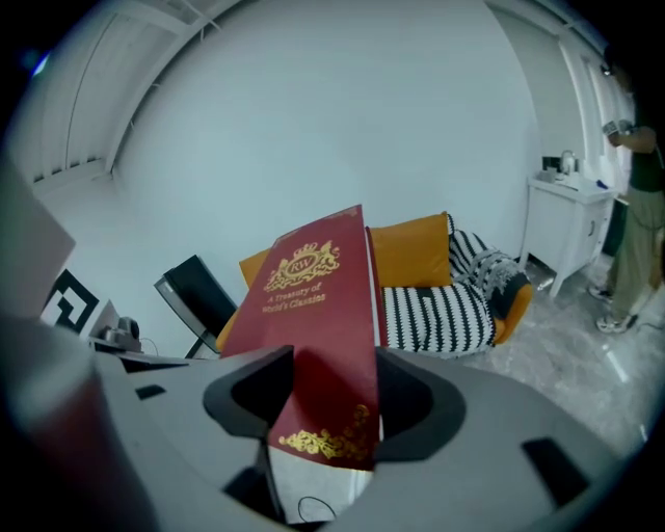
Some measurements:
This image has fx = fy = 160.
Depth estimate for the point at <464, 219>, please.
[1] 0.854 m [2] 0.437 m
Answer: [1]
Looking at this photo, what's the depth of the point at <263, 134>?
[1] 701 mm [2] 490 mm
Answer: [1]
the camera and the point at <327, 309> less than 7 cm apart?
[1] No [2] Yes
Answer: [1]
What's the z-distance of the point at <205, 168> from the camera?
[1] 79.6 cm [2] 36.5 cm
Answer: [1]
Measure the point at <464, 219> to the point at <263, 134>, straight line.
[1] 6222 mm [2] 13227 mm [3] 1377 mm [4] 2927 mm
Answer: [3]
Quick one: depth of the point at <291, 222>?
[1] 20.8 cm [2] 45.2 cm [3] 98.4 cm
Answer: [3]
